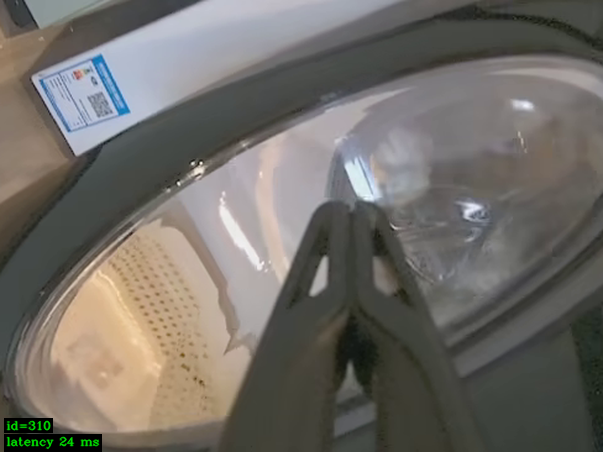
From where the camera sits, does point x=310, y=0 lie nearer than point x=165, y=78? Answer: yes
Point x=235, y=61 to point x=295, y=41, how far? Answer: 67 millimeters
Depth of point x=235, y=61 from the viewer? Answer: 544 millimeters
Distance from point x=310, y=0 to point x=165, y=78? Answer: 186 millimeters
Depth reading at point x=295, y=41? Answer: 508 millimeters
